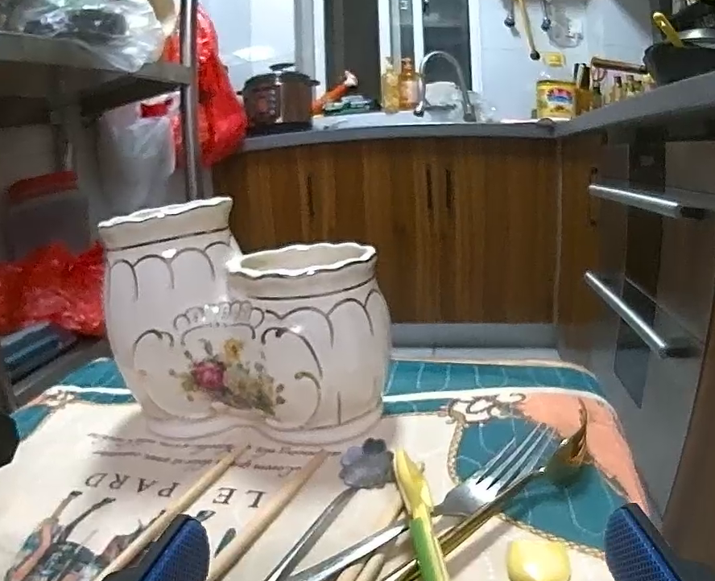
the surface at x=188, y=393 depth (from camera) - 27 centimetres.
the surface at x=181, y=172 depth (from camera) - 135 centimetres.
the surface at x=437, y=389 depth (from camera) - 31 centimetres.
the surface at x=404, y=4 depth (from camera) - 208 centimetres.
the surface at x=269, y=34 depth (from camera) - 196 centimetres.
